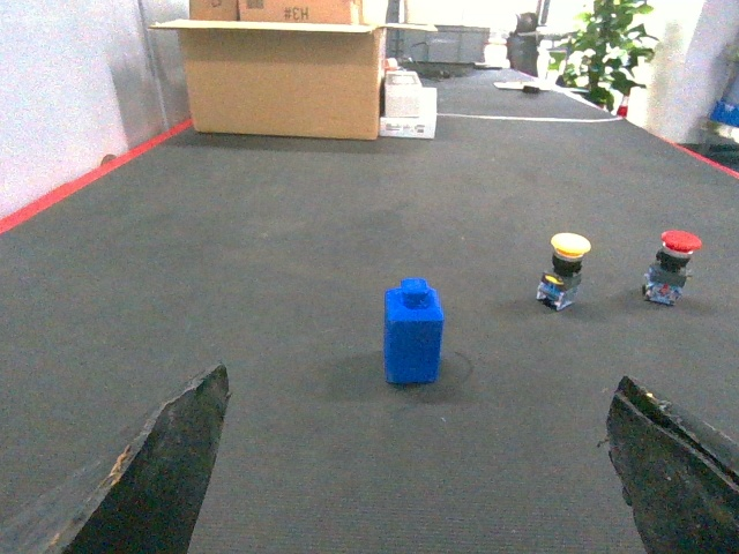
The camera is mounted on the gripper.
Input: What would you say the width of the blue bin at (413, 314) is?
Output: 1.8 in
